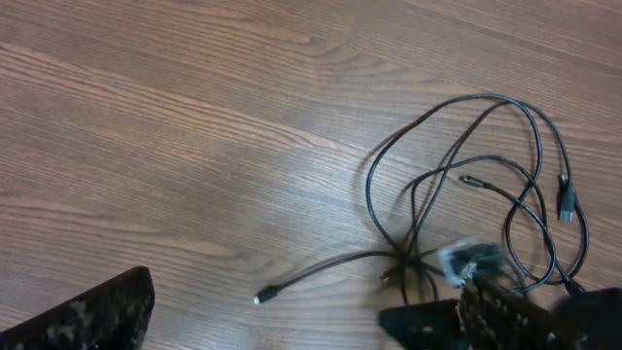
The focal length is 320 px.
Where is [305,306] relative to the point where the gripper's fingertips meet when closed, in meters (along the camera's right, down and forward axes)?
(-0.007, 0.125, 0.286)

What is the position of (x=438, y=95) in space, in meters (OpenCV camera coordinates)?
(0.170, -0.107, 0.421)

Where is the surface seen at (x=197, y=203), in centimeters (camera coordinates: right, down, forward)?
(-13.7, 3.4, 37.9)

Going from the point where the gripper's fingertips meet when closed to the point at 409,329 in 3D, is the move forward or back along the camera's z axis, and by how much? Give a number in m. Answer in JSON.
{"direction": "forward", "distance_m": 0.217}

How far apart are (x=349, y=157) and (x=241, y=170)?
13.5cm

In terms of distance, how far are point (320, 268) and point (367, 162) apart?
14.5cm

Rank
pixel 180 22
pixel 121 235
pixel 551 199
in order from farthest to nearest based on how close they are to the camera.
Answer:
pixel 551 199 > pixel 180 22 > pixel 121 235

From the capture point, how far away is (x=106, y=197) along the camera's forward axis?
36.9cm

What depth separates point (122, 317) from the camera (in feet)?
0.26

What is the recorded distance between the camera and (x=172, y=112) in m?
0.39

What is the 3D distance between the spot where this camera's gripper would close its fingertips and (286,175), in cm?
30.0

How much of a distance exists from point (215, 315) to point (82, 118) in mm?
283

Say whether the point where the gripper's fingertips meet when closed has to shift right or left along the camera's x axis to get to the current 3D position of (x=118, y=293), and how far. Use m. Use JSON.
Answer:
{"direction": "left", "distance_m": 0.047}

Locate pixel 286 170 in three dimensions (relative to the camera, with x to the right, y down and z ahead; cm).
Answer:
(-3.2, -0.6, 39.2)

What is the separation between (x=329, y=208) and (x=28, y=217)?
1.146 ft

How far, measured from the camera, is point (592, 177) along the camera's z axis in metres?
0.43

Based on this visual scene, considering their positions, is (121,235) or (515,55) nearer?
(121,235)

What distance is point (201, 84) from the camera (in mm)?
391

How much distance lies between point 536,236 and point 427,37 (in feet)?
1.00

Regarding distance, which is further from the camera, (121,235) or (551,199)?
(551,199)

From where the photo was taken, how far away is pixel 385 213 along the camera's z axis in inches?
15.74

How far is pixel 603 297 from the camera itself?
0.611 ft

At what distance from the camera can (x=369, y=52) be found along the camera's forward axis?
41.7 cm

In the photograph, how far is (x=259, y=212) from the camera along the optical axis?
0.39 m

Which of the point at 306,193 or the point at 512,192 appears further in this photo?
the point at 512,192

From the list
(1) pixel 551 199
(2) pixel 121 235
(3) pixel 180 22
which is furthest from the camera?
(1) pixel 551 199

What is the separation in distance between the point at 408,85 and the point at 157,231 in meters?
0.36
